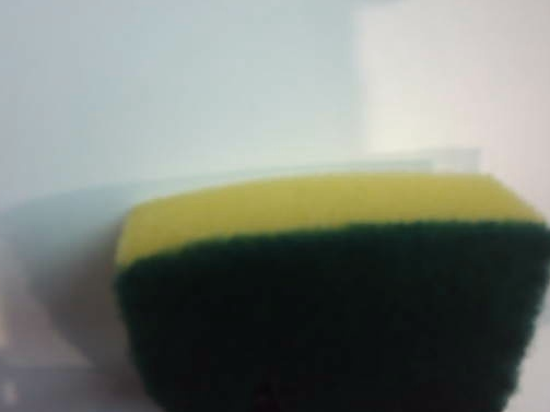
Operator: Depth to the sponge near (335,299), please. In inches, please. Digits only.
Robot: 3.5
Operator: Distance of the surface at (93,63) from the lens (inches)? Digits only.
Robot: 3.1
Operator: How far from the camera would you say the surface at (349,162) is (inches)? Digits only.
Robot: 3.7
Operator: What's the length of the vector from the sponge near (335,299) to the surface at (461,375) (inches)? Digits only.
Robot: 1.3
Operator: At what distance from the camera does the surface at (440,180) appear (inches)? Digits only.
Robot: 3.9
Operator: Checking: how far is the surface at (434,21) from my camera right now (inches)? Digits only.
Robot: 3.7
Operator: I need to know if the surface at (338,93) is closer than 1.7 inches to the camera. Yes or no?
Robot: No.
